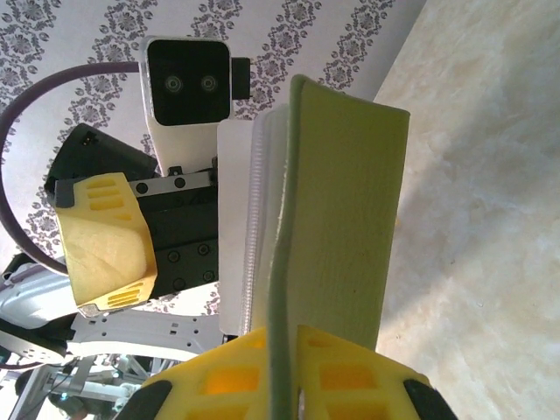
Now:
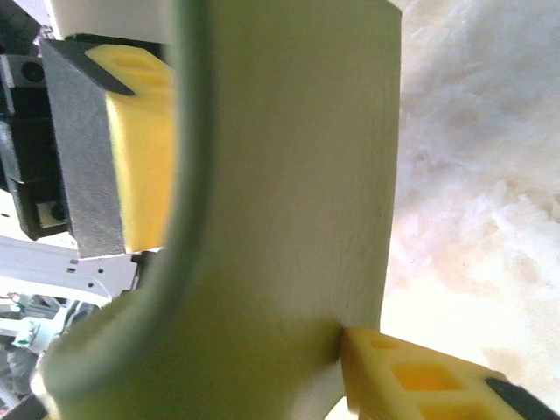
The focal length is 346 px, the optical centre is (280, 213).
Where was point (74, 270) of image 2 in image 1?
[175, 332]
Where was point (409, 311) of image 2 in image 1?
[486, 355]
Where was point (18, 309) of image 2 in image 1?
[117, 375]
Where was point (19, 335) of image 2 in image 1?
[118, 400]
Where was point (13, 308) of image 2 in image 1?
[113, 374]
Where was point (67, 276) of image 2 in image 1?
[170, 338]
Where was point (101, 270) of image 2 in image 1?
[196, 331]
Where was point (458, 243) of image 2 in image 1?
[524, 284]
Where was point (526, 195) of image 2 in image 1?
out of view
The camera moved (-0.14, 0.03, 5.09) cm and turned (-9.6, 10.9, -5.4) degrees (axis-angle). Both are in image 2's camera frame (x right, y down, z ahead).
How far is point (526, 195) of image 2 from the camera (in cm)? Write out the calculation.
Same point in image 1: out of view, so can't triangulate
Depth ≈ 26.2 cm
